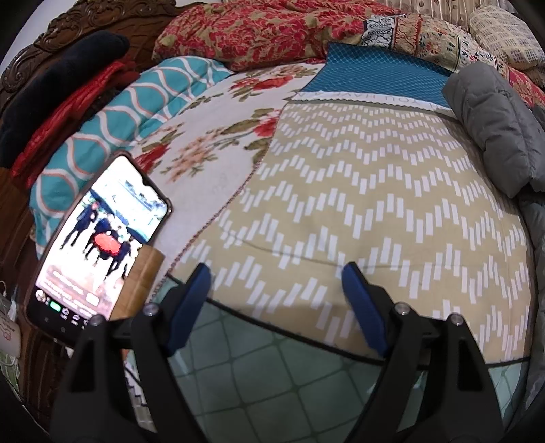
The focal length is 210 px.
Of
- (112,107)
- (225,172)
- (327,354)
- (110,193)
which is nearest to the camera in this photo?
(327,354)

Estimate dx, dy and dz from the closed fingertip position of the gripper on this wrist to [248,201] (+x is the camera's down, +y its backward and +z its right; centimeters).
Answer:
(-4.7, -2.9, -2.1)

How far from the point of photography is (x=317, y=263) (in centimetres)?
11.2

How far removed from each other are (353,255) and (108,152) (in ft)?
1.47

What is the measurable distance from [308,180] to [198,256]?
0.322 feet

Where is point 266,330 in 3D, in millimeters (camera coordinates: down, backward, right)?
(57, -95, -5)

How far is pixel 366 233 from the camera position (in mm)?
114

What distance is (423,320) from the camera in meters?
0.06

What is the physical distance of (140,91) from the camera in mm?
342

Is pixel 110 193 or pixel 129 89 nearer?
pixel 110 193

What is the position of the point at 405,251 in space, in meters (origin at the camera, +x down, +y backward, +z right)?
(0.019, -0.099, 0.072)

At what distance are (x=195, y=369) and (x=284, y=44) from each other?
0.65 metres

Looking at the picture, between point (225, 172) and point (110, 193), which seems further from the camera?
point (225, 172)

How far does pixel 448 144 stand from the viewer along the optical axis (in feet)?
0.48

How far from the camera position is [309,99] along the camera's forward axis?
279 millimetres

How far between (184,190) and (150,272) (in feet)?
0.30

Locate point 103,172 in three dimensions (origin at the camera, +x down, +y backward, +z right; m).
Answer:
(-0.035, -0.119, -0.132)

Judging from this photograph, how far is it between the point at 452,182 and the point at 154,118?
1.730 ft

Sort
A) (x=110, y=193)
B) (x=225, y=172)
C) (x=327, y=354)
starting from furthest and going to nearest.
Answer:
(x=225, y=172) > (x=110, y=193) > (x=327, y=354)

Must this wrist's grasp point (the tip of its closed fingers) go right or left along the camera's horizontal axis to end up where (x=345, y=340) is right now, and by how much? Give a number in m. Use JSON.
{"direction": "right", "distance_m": 0.033}

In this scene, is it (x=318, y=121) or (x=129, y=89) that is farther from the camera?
(x=129, y=89)

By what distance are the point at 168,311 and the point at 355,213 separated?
0.12m

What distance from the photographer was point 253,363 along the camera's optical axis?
0.281 ft

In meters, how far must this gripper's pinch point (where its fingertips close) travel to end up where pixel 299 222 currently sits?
0.04

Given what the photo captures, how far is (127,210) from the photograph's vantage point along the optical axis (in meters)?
0.14

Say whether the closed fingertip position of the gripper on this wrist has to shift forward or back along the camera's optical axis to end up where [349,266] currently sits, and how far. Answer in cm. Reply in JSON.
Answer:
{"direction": "back", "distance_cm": 3.4}

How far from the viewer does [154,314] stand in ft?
0.21
